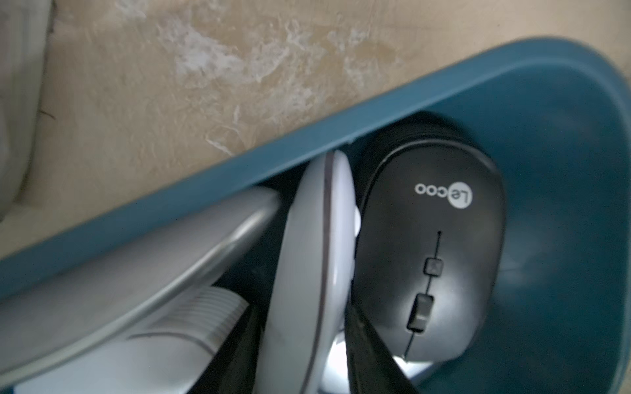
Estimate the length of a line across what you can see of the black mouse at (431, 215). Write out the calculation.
Physical size: about 9.5 cm
Opposite edges: (420, 362), (438, 126)
Apparent size = sqrt((438 - 420)^2 + (362 - 126)^2) = 237 px
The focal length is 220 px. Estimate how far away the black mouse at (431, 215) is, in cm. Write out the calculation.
Depth = focal length * physical size / apparent size = 220 * 9.5 / 237 = 8.8 cm
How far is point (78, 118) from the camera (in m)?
0.08
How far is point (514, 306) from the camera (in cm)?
11.4
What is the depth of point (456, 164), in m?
0.09
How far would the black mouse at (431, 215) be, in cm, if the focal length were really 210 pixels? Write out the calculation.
Depth = focal length * physical size / apparent size = 210 * 9.5 / 237 = 8.4 cm
